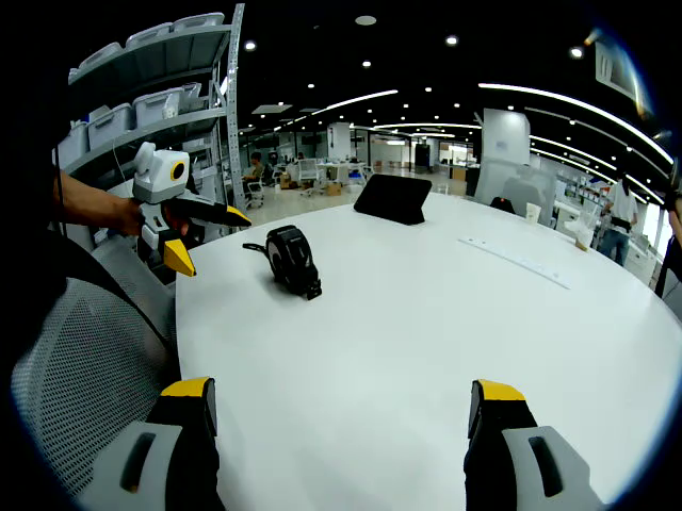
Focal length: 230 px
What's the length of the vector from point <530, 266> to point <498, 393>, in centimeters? 44.0 cm.
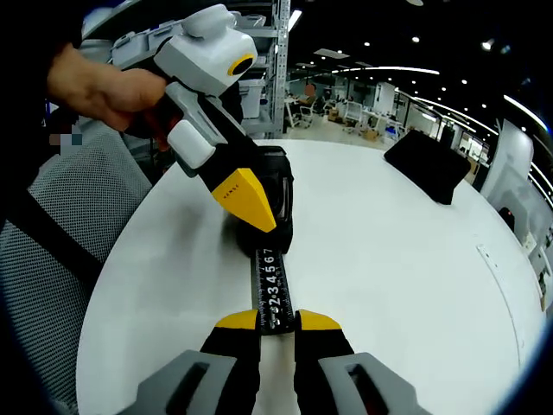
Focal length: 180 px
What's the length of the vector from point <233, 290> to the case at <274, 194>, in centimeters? 8.7 cm.
